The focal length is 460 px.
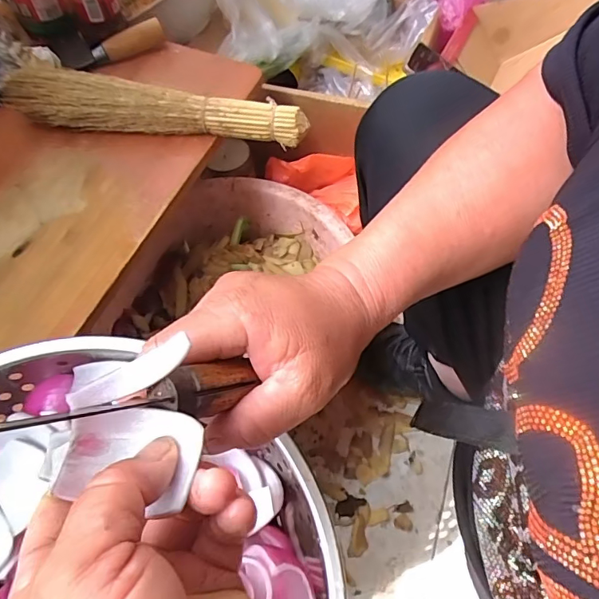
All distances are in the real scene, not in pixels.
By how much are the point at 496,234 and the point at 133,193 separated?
0.416 m

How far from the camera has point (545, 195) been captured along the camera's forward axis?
26.5 cm

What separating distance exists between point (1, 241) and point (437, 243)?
464 mm

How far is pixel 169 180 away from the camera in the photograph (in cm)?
54.4

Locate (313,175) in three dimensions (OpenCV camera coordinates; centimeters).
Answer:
(2.2, -20.0, 73.3)

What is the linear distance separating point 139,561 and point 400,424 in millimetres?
554

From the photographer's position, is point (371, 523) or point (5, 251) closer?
point (5, 251)

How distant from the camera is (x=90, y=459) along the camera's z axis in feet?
0.613

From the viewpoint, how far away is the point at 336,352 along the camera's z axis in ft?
0.749

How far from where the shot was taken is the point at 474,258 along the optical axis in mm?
272

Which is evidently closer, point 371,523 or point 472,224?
point 472,224

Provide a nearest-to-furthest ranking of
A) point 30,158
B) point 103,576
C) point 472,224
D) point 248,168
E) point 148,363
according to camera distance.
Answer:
1. point 103,576
2. point 148,363
3. point 472,224
4. point 30,158
5. point 248,168

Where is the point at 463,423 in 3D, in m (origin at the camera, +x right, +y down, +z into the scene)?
(0.101, 0.075, 0.278)

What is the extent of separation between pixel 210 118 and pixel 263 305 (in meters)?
0.411

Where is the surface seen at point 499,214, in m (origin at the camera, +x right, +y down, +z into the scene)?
(0.119, -0.051, 0.265)

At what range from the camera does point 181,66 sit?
0.665 meters

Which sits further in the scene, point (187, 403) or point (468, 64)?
point (468, 64)

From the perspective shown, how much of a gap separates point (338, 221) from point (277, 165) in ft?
0.549

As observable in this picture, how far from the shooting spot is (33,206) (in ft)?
1.694

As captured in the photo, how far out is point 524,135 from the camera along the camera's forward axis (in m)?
0.267

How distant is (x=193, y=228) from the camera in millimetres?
726

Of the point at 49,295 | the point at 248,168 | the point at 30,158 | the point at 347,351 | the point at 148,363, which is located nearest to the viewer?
the point at 148,363

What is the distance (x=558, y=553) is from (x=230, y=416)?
5.53 inches
